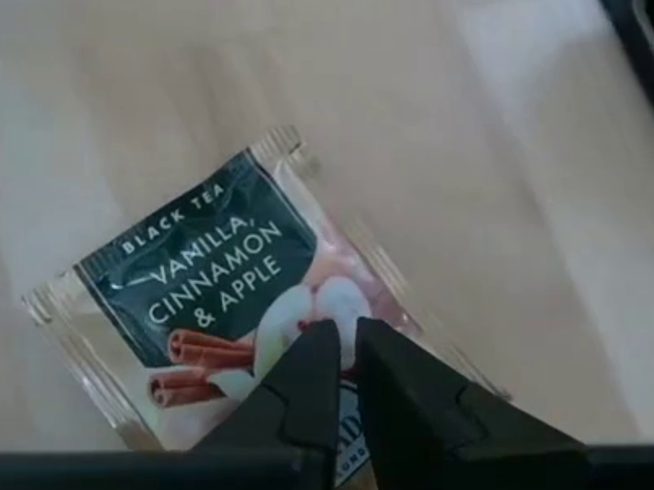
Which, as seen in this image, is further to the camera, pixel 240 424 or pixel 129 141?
pixel 129 141

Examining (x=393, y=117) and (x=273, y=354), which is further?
(x=393, y=117)

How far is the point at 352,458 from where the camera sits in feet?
0.324

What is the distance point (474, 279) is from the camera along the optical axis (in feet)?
0.392

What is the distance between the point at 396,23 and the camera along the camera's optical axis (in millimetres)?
130

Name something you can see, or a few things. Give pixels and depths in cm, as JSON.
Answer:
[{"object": "vanilla tea sachet", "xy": [192, 297], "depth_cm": 9.9}]

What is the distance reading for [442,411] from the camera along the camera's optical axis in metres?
0.068

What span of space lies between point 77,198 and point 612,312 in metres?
0.121

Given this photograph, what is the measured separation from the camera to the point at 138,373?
0.095 meters

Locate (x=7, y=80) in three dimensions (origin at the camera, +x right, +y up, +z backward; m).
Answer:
(-0.069, 0.035, -0.108)

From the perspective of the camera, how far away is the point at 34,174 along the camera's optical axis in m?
0.105

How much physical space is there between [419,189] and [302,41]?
0.044 metres

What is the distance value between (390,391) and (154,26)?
0.094m

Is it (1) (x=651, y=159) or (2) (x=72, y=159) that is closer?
(2) (x=72, y=159)

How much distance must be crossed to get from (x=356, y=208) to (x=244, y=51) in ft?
0.147

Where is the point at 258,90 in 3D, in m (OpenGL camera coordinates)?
(-0.016, 0.035, -0.119)

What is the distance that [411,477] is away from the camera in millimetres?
73

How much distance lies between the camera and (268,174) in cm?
10.9
